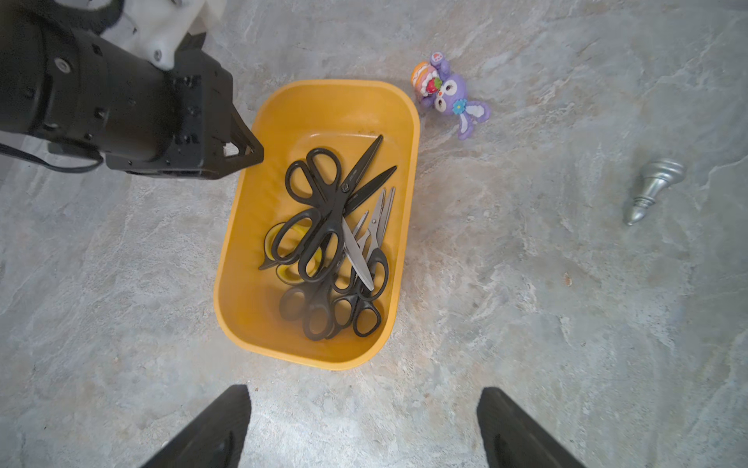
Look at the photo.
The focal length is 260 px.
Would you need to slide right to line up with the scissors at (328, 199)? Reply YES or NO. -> NO.
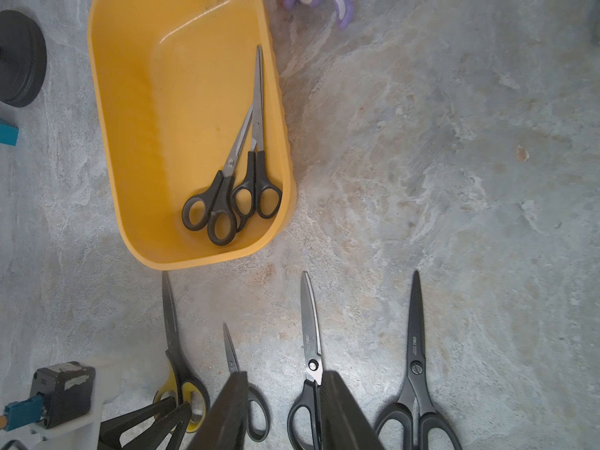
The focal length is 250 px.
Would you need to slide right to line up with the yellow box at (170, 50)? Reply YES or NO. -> NO.
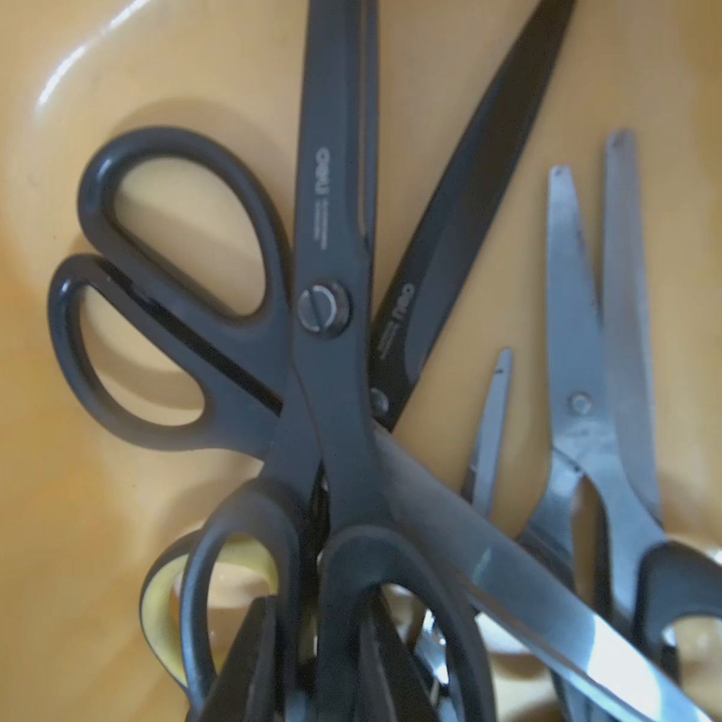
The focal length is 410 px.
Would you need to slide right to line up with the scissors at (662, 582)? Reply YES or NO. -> YES.
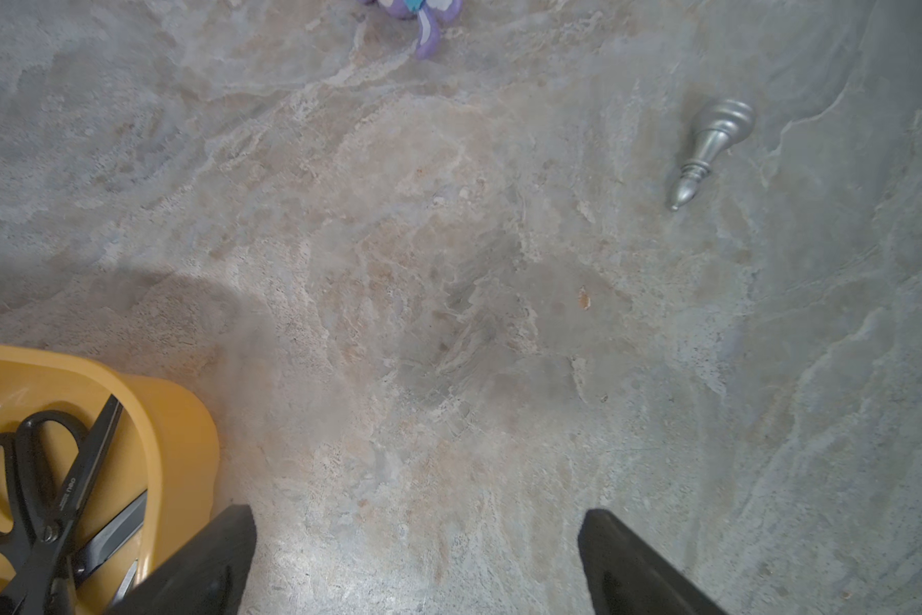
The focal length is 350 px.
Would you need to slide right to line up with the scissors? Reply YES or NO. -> NO.
